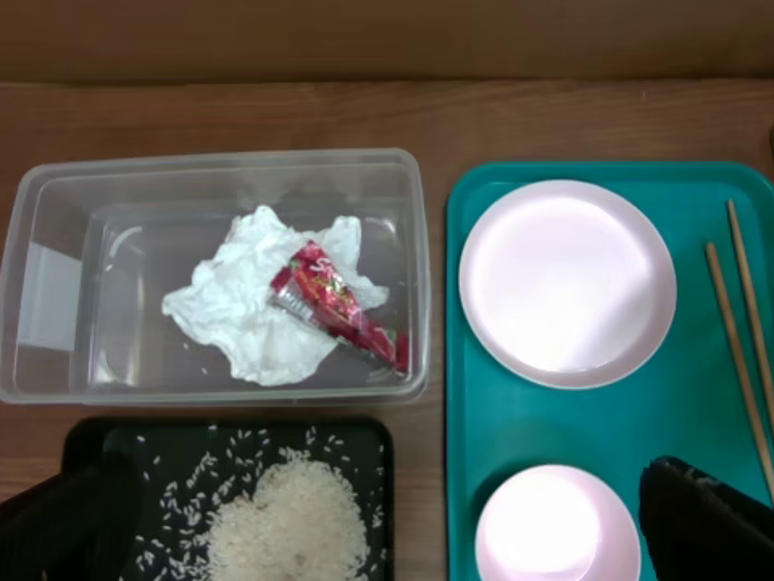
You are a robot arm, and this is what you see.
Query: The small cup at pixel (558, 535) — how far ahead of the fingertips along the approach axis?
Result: 22.1 cm forward.
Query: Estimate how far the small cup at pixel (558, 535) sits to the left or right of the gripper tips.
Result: 13.3 cm to the right or so.
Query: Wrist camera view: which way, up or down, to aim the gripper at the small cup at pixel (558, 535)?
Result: Should be down.
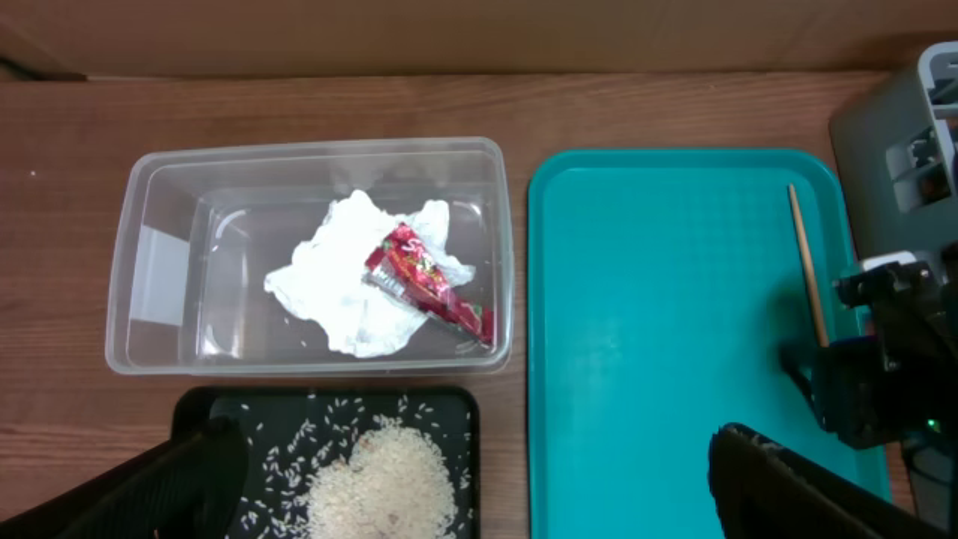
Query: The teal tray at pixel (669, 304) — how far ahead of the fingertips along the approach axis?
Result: 33.3 cm forward.
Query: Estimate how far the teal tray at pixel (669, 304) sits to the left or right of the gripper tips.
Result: 18.1 cm to the right or so.
